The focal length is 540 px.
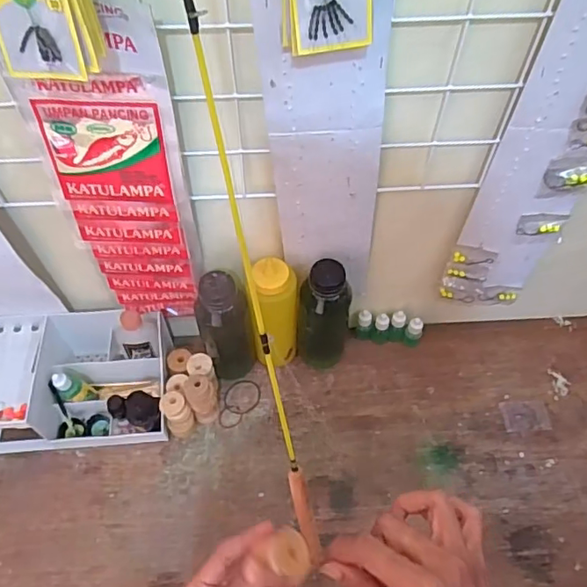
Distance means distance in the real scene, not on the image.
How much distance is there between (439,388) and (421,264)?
0.172 metres

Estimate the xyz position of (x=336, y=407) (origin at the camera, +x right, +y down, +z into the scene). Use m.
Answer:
(0.057, 0.150, 0.715)

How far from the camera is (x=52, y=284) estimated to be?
64.6 centimetres

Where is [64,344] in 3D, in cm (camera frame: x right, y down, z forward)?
(-30.9, 6.8, 73.3)

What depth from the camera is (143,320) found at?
2.220 feet

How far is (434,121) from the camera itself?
1.561 ft

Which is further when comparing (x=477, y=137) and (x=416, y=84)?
(x=477, y=137)

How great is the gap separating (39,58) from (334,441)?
1.741 feet

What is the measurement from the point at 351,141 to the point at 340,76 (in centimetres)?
6.7

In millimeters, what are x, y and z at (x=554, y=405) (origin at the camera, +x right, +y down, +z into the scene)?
(343, 147, 711)

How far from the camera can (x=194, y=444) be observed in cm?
68.9

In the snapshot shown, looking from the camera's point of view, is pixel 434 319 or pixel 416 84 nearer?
pixel 416 84

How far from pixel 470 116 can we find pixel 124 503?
0.568 m

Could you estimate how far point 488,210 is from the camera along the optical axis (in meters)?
0.559

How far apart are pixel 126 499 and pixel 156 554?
0.074 meters

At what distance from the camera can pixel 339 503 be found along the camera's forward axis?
65.5 centimetres

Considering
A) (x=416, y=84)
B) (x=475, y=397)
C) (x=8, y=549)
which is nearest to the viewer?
(x=416, y=84)

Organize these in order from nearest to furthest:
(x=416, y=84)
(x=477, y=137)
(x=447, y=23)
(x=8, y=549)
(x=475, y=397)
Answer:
1. (x=447, y=23)
2. (x=416, y=84)
3. (x=477, y=137)
4. (x=8, y=549)
5. (x=475, y=397)

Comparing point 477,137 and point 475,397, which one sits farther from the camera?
point 475,397

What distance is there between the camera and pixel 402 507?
387 mm

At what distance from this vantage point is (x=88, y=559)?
615 mm

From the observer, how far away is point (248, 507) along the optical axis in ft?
2.116

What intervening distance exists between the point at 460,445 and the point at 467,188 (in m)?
0.329
